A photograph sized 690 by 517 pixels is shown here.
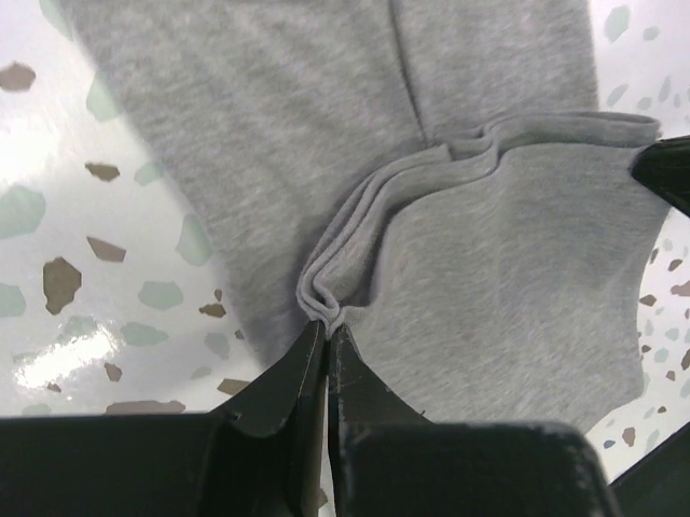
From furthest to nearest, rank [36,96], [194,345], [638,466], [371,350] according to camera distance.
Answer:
[638,466], [371,350], [194,345], [36,96]

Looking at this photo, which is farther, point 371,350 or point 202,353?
point 371,350

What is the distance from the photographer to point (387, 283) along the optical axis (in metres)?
0.19

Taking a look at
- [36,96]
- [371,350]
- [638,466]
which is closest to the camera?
[36,96]

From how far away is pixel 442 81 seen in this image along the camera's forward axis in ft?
0.59

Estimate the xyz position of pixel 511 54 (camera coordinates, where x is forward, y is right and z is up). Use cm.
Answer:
(18.9, 7.3, 9.4)

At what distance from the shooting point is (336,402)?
0.262ft

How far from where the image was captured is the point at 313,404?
0.08 meters

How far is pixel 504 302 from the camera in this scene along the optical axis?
8.67 inches

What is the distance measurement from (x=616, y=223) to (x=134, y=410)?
24.0 cm

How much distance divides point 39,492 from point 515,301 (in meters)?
0.22

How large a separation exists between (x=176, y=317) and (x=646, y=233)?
23.2 centimetres

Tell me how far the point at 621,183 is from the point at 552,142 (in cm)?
3.9

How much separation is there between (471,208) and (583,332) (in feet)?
0.40

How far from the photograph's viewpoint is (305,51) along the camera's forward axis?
157 millimetres

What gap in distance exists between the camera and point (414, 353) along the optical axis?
0.21 meters

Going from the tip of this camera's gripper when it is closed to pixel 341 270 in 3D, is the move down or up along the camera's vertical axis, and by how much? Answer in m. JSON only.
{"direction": "up", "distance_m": 0.021}

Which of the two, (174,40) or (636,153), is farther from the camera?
(636,153)

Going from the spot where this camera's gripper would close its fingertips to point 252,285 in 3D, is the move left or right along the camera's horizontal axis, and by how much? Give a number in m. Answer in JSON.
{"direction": "left", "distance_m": 0.033}

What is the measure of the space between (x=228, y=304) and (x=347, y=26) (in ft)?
0.39

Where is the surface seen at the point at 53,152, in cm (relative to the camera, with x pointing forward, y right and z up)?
(13.9, -10.0, 3.7)

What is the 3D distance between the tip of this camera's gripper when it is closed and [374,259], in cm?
4.7

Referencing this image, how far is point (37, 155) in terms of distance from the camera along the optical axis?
13.7 cm

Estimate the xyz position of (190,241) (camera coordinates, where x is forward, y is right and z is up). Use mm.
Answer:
(162, -62, 8)

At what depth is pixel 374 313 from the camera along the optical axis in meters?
0.19

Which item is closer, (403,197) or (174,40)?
(174,40)

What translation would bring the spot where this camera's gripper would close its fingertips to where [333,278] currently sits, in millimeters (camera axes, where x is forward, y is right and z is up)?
(27, 1, 18)
